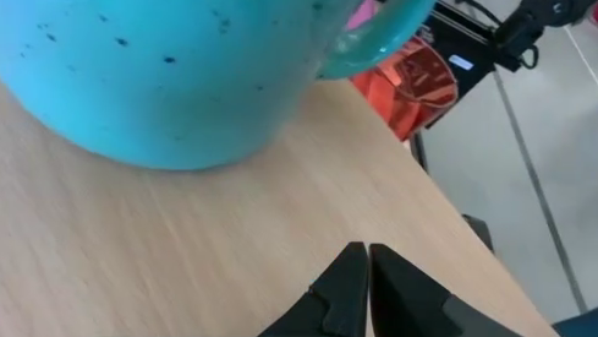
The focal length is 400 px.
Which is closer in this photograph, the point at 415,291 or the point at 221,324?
the point at 415,291

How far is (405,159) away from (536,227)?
6.329ft

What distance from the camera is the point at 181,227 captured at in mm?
126

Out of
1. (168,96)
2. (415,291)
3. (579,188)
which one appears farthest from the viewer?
(579,188)

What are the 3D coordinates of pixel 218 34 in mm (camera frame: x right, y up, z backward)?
(-17, 28, -87)

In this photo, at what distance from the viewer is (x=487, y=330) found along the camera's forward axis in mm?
57

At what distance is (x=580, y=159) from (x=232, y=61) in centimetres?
280.7

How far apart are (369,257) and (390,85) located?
9.82 inches

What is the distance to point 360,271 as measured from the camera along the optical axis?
0.08 metres

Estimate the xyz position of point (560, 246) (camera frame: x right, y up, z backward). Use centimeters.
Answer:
(124.1, -36.9, -175.2)

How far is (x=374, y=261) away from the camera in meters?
0.09

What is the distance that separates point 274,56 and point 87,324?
8.1 centimetres

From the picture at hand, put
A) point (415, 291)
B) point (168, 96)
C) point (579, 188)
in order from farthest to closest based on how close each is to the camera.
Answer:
point (579, 188)
point (168, 96)
point (415, 291)

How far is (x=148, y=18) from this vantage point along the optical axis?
0.08 m

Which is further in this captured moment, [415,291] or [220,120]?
[220,120]

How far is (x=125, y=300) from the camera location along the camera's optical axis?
108 mm

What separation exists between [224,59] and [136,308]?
7.0 cm

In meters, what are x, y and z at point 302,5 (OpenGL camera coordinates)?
(0.001, 0.034, -0.086)

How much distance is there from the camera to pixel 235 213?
136mm

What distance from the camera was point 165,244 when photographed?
0.398ft

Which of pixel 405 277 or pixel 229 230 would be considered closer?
pixel 405 277

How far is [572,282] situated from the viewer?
5.405 feet

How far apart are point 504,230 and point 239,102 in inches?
71.81
